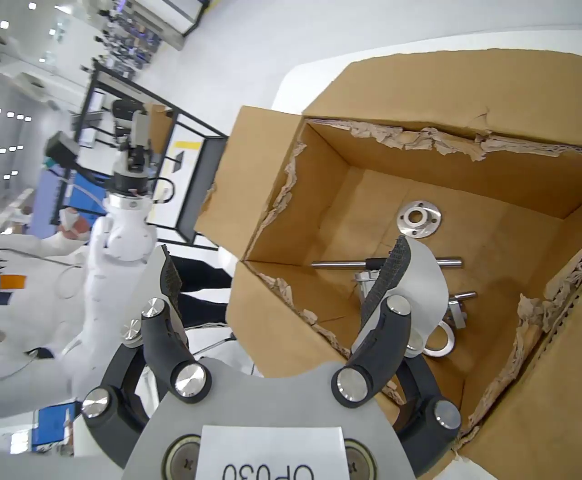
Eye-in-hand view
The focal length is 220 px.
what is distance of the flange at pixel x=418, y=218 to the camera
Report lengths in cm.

32.4

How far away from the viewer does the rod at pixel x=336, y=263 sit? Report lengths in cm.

39.0

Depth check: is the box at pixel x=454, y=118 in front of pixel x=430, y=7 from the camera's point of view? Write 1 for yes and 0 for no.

1

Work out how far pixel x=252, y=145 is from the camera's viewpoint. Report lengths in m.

0.339

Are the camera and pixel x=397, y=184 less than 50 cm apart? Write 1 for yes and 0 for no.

1

